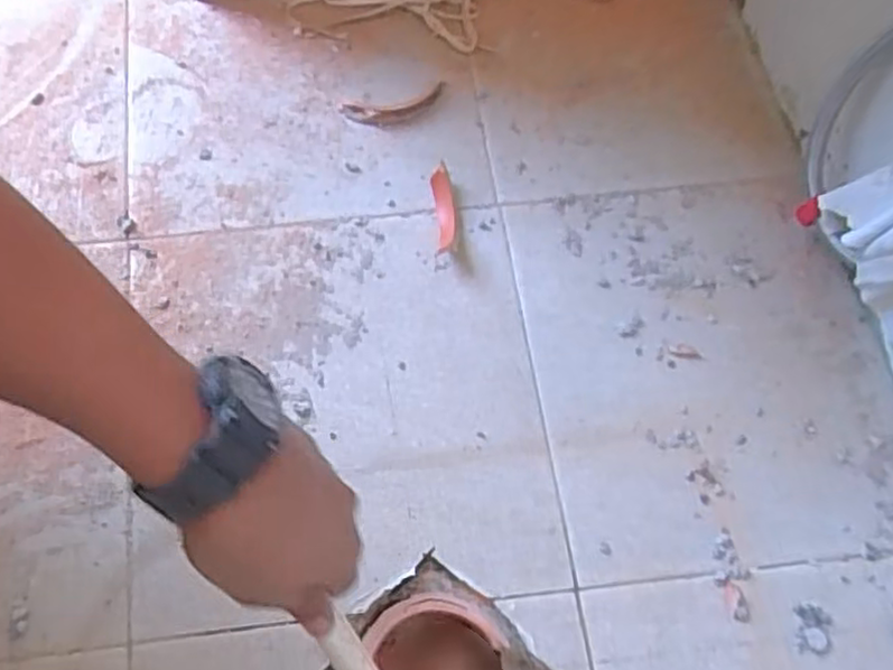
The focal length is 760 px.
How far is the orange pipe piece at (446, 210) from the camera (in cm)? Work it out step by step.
Opposite edges: (439, 165), (449, 254)
Actual span ≈ 7.1 cm
Span in the image = √((449 − 439)² + (254 − 165)²) = 90 px
Depth = focal length × actual span ÷ span in the image = 760 × 7.1 ÷ 90 = 60.0 cm
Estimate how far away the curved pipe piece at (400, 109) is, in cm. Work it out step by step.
Opposite edges: (341, 112), (444, 88)
Actual span ≈ 8.9 cm
Span in the image = √((444 − 341)² + (112 − 88)²) = 106 px
Depth = focal length × actual span ÷ span in the image = 760 × 8.9 ÷ 106 = 63.8 cm
